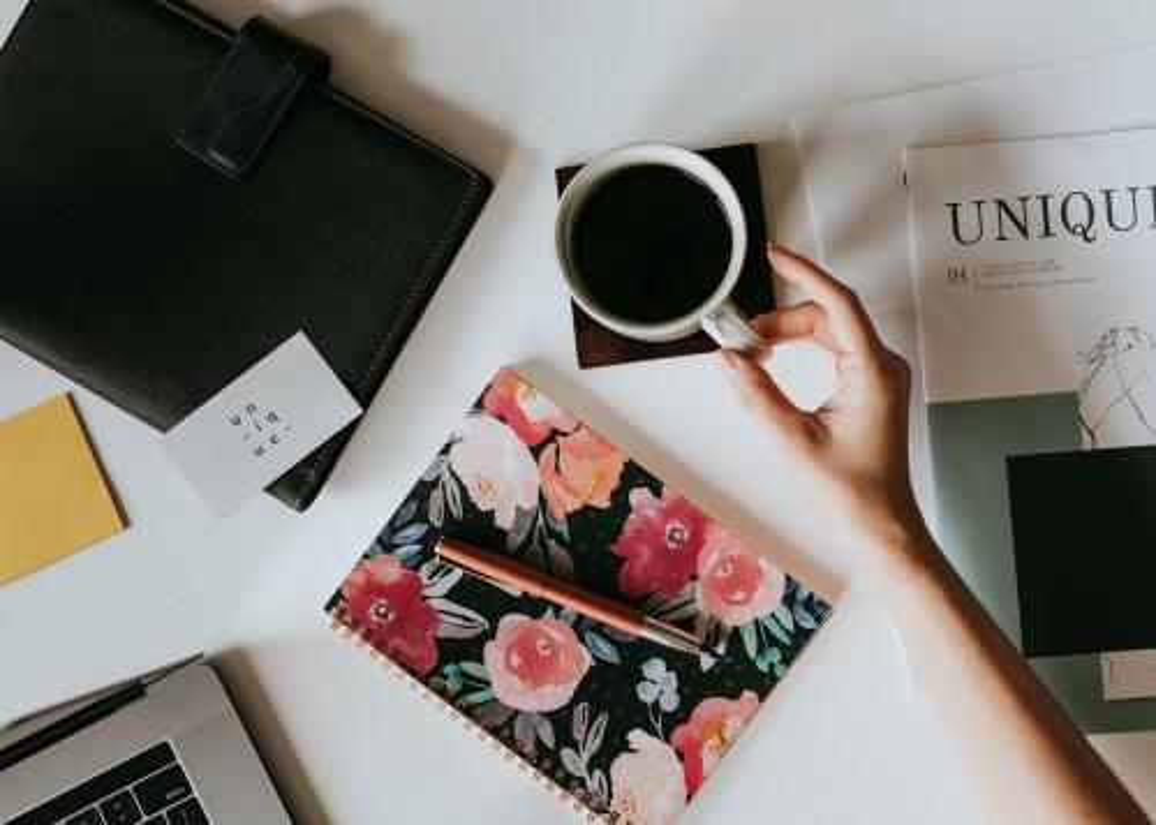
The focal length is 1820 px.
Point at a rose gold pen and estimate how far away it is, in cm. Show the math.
Location: (565, 595)
Edges: (438, 544), (701, 648)
Size in the image = √((701 − 438)² + (648 − 544)²) = 283 px
Real size ≈ 13.8 cm
Depth = focal length × real size ÷ size in the image = 1820 × 13.8 ÷ 283 = 88.7 cm
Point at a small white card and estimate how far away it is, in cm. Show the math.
Location: (260, 426)
Edges: (188, 479), (331, 370)
Size in the image = √((331 − 188)² + (479 − 370)²) = 180 px
Real size ≈ 8.8 cm
Depth = focal length × real size ÷ size in the image = 1820 × 8.8 ÷ 180 = 89.0 cm
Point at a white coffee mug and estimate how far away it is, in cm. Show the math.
Location: (717, 301)
Edges: (593, 162), (759, 354)
Size in the image = √((759 − 593)² + (354 − 162)²) = 254 px
Real size ≈ 11.4 cm
Depth = focal length × real size ÷ size in the image = 1820 × 11.4 ÷ 254 = 81.7 cm
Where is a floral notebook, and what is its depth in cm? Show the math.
Location: (562, 657)
Edges: (410, 491), (743, 726)
Size in the image = √((743 − 410)² + (726 − 491)²) = 408 px
Real size ≈ 20.2 cm
Depth = focal length × real size ÷ size in the image = 1820 × 20.2 ÷ 408 = 90.1 cm
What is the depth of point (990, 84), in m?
0.865
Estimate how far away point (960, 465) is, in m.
0.872
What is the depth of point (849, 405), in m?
0.821
